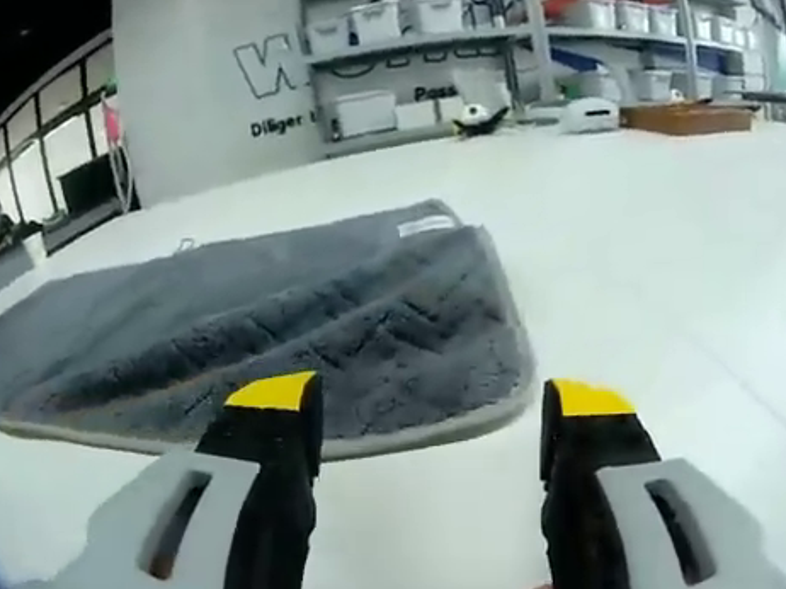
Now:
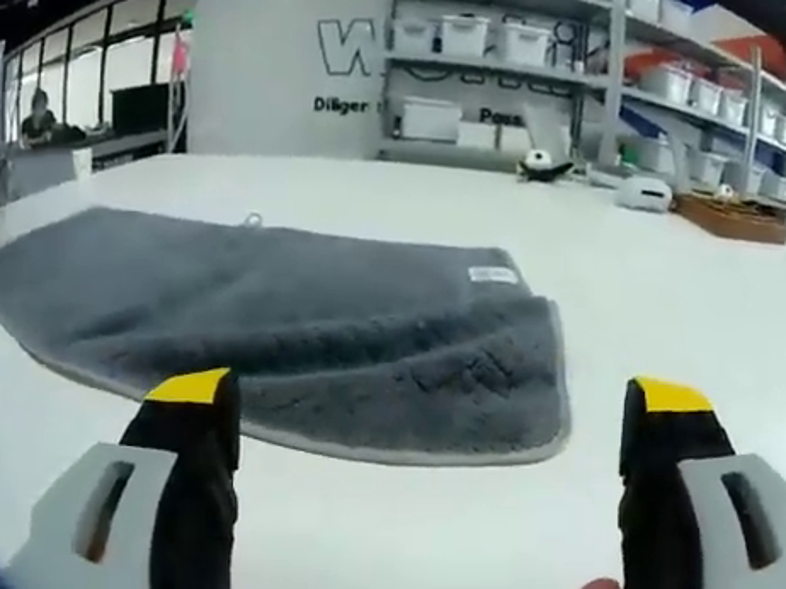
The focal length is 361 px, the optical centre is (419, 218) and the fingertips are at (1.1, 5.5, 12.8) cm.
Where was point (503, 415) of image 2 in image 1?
[437, 375]
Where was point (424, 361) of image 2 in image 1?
[331, 329]
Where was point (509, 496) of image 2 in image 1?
[458, 481]
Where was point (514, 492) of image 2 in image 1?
[466, 470]
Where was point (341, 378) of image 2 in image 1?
[242, 370]
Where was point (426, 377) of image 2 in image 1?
[331, 346]
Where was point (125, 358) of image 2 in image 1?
[55, 400]
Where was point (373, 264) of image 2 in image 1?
[296, 249]
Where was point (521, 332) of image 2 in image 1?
[445, 268]
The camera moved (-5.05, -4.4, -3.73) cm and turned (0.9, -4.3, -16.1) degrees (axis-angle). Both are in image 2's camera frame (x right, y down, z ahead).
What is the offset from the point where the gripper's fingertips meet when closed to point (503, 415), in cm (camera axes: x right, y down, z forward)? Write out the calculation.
Match in image 1: (437, 375)
Lens distortion: too large to triangulate
Estimated depth ≈ 18.6 cm
Right of the camera ≈ 5.0 cm
Down from the camera ≈ 11.6 cm
Offset = (right, down, depth) − fingertips = (5.0, 11.6, 18.6) − (1.1, 5.5, 12.8) = (3.9, 6.1, 5.8) cm
Would the fingertips close on that exact spot? no
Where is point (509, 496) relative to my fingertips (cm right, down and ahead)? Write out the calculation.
Match in image 1: (458, 481)
Lens distortion: too large to triangulate
Estimated depth ≈ 13.7 cm
Right of the camera ≈ 4.5 cm
Down from the camera ≈ 13.9 cm
Offset = (right, down, depth) − fingertips = (4.5, 13.9, 13.7) − (1.1, 5.5, 12.8) = (3.4, 8.4, 0.9) cm
Would the fingertips close on that exact spot? no
